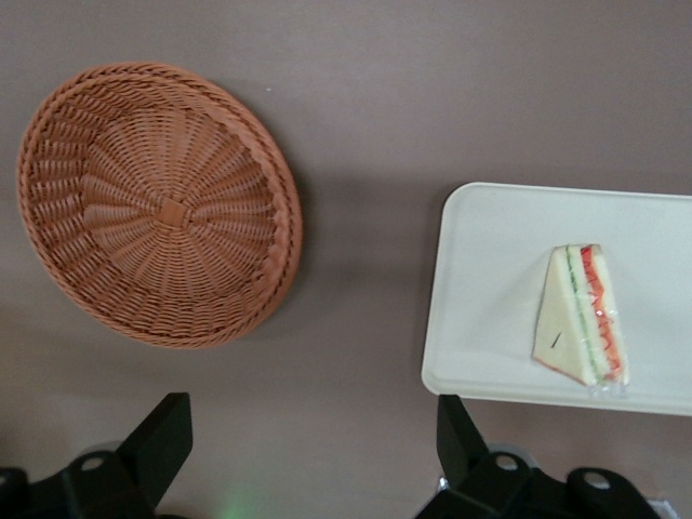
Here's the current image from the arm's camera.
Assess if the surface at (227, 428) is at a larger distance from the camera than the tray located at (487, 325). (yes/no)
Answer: Yes.
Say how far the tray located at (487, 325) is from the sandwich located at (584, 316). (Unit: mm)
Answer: About 108 millimetres.
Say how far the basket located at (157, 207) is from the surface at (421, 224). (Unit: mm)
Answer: About 288 millimetres.
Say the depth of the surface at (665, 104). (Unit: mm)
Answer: About 398 millimetres.
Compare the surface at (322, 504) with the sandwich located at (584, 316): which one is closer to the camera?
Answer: The sandwich located at (584, 316).
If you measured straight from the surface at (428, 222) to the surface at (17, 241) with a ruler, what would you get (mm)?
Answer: About 487 millimetres.
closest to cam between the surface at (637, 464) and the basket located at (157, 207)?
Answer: The basket located at (157, 207).
